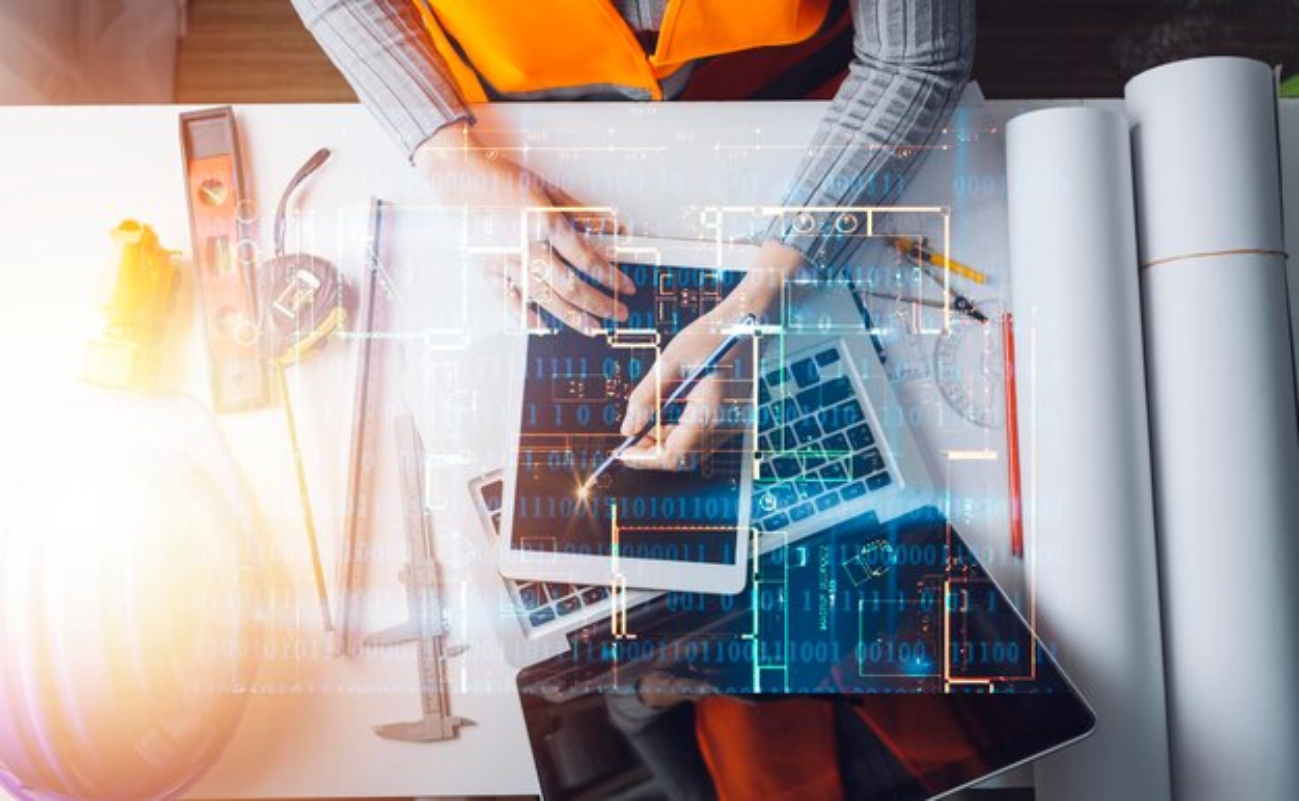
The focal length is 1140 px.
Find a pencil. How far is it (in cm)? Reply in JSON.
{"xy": [1013, 436], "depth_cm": 79.6}
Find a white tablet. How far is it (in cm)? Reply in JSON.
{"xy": [588, 430], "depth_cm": 78.7}
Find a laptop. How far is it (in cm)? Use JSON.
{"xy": [795, 617], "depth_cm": 77.6}
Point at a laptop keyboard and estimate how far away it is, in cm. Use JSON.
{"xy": [787, 474], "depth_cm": 77.9}
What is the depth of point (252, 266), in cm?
82.4
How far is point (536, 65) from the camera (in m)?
0.837
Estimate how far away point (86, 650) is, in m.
0.732
